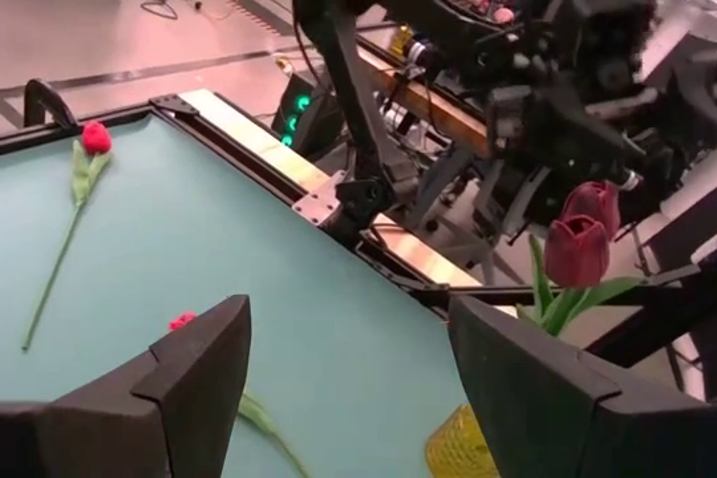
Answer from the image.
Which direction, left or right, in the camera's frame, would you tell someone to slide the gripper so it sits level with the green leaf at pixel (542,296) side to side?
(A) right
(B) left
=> (A)
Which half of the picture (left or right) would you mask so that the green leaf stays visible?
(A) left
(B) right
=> (A)
